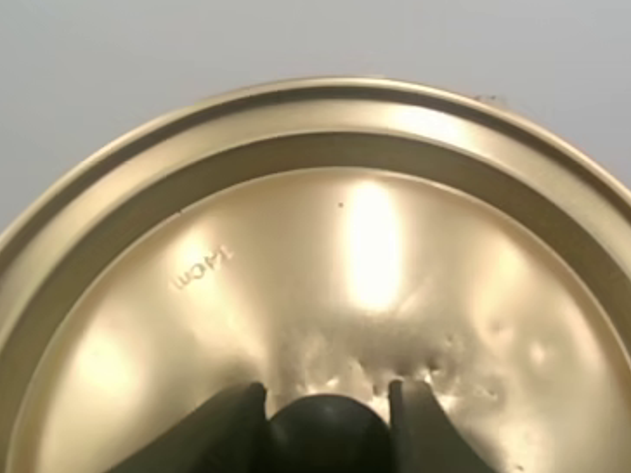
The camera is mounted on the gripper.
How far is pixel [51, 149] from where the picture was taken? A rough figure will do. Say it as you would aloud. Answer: Forty-two centimetres
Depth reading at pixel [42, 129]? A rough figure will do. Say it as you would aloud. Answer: Forty-three centimetres
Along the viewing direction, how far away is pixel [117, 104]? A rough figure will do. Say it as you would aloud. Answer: Forty-three centimetres
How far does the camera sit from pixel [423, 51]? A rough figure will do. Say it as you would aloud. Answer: Forty-two centimetres
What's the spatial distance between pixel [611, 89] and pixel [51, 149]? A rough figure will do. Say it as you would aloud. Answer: Thirty-four centimetres
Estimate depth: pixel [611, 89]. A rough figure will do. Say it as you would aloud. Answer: Forty centimetres
